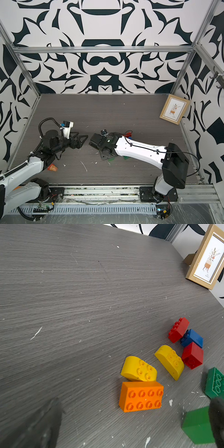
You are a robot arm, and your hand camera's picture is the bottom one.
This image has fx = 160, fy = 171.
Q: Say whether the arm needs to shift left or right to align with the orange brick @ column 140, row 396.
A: Right, judging by the image.
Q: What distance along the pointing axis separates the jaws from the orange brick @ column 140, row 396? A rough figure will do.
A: About 9 cm, forward only.
